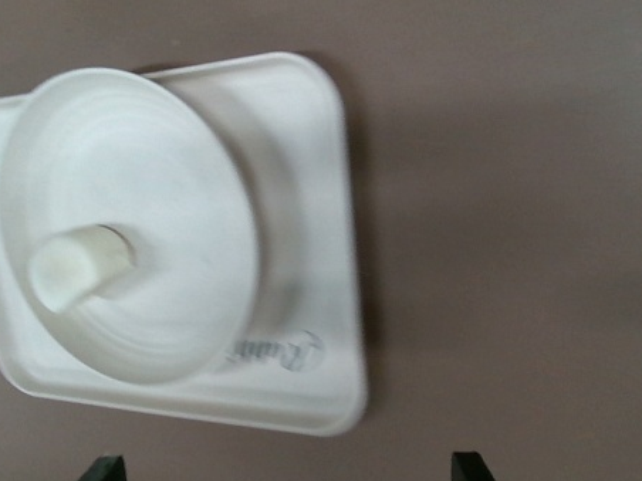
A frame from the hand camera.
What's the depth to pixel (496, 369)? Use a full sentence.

As far as I can tell, pixel (496, 369) is 29.2cm from the camera.

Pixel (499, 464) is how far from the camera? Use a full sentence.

In this image, the depth of pixel (499, 464) is roughly 30.2cm.

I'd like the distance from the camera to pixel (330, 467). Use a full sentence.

The camera is separated from pixel (330, 467) by 34.7cm.

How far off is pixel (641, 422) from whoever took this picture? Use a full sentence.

Relative to the camera, pixel (641, 422) sits at a depth of 26.9cm.

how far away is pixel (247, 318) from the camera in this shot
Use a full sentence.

The scene depth at pixel (247, 318) is 34.1cm.

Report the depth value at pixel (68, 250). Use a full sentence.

Measured from the camera, pixel (68, 250) is 34.7cm away.

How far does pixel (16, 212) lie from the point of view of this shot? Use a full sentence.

The range from the camera to pixel (16, 212) is 39.4cm.

